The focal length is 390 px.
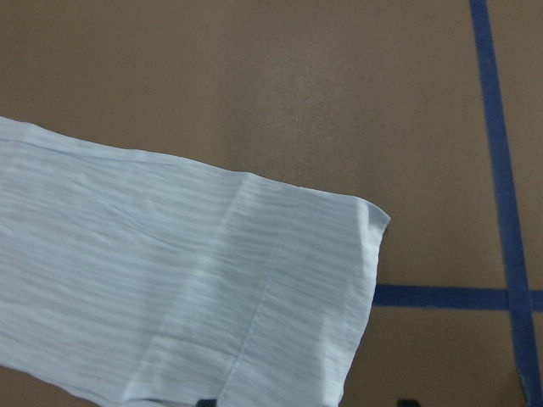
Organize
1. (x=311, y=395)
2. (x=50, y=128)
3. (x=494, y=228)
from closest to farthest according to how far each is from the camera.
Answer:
(x=311, y=395), (x=494, y=228), (x=50, y=128)

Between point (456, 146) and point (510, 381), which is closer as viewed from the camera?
point (510, 381)

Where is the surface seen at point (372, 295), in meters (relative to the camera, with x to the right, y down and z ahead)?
(0.047, 0.044, 0.183)

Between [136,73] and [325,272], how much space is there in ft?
0.516

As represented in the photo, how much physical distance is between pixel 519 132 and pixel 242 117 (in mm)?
148

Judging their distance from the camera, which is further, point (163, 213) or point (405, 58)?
point (405, 58)

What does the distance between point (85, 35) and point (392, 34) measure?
18.5 centimetres

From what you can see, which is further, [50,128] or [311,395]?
[50,128]

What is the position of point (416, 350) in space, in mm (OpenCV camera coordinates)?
(64, 67, 176)

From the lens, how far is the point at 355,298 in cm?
18.2

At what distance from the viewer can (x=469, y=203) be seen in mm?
196

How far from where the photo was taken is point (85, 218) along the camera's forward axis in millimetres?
203

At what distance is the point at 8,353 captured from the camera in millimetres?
182

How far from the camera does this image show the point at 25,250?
0.649 feet

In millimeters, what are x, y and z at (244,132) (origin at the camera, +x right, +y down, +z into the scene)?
(-15, -38, 214)

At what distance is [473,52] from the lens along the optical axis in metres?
0.223

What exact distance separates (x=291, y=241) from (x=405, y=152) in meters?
0.077

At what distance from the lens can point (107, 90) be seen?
0.227 m

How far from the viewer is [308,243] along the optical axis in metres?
0.192

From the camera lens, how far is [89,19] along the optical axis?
24.4cm

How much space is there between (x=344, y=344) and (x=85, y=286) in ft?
0.417

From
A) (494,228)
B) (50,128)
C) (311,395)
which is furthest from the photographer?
(50,128)
